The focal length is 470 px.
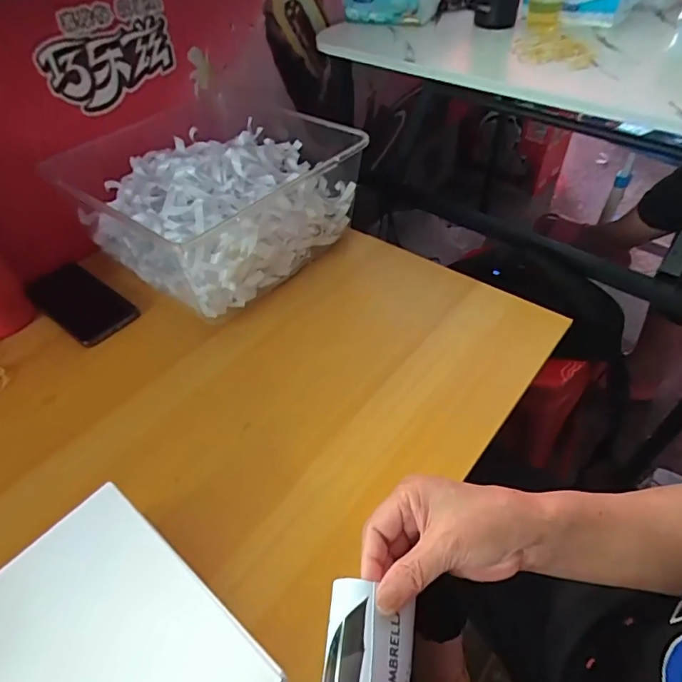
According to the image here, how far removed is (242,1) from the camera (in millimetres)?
658

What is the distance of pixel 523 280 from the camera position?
0.738m

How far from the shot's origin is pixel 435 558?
28.7 centimetres

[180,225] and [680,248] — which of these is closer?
[180,225]

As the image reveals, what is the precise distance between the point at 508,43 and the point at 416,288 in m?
0.530

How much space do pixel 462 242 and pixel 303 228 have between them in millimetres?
852

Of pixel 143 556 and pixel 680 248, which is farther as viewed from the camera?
pixel 680 248

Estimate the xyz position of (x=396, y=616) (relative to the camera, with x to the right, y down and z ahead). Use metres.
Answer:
(0.033, 0.164, 0.282)

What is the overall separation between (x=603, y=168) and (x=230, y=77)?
210.9cm

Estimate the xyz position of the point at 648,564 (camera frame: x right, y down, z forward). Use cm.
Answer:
(21.3, 15.5, 32.9)

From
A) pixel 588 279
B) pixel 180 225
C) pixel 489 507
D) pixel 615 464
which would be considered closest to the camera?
pixel 489 507

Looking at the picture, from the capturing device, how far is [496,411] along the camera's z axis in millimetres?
475

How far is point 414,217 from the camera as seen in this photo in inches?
48.22

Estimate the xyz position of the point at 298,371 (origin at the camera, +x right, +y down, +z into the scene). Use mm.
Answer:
(-48, 34, 535)

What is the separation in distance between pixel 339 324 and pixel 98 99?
40.7 centimetres

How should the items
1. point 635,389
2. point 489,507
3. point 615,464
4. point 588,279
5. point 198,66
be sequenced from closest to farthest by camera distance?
point 489,507, point 198,66, point 588,279, point 615,464, point 635,389

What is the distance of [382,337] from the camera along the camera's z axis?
570 millimetres

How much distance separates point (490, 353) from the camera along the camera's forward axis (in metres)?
0.539

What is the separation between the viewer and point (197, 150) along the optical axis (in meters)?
0.623

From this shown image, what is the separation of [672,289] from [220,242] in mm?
640

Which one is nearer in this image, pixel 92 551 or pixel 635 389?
pixel 92 551

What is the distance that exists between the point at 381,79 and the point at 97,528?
91.1cm

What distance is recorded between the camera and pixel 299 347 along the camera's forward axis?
1.819 feet
